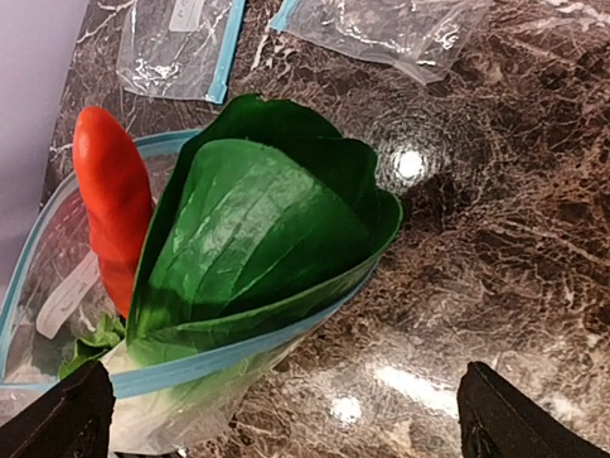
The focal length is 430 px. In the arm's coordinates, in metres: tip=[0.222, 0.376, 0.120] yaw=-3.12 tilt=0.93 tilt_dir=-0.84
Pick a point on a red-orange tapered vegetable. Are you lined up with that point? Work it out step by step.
Red-orange tapered vegetable: at (110, 168)
Going straight down, the gripper lands at: (450, 327)
Offset right in the picture ~ -0.054 m
Offset up in the picture ~ 0.058 m
Picture right, in the arm's axes = (cos(yaw), sin(yaw)) = (cos(-3.12), sin(-3.12)) = (-1.000, -0.022)
Picture up, in the arm's axes = (-sin(yaw), cos(yaw)) = (0.022, -1.000)
Move = offset right * picture right + offset up * picture up = -0.054 * (-1.000, -0.022) + 0.058 * (0.022, -1.000) = (0.055, -0.057) m
New position = tip + move = (0.222, 0.376) + (0.055, -0.057) = (0.277, 0.319) m
Distance to move = sqrt(0.055**2 + (-0.057)**2) = 0.079 m
Lined up (within 0.02 m)? 0.079 >= 0.02, so no
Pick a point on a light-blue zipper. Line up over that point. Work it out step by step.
Light-blue zipper: at (233, 27)
Going straight down, the gripper lands at: (450, 327)
Offset right in the picture ~ -0.145 m
Offset up in the picture ~ 0.198 m
Picture right, in the arm's axes = (cos(yaw), sin(yaw)) = (cos(-3.12), sin(-3.12)) = (-1.000, -0.022)
Picture up, in the arm's axes = (-sin(yaw), cos(yaw)) = (0.022, -1.000)
Move = offset right * picture right + offset up * picture up = -0.145 * (-1.000, -0.022) + 0.198 * (0.022, -1.000) = (0.149, -0.195) m
New position = tip + move = (0.222, 0.376) + (0.149, -0.195) = (0.371, 0.181) m
Distance to move = sqrt(0.149**2 + (-0.195)**2) = 0.245 m
Already lined up (within 0.02 m)? 0.245 >= 0.02, so no
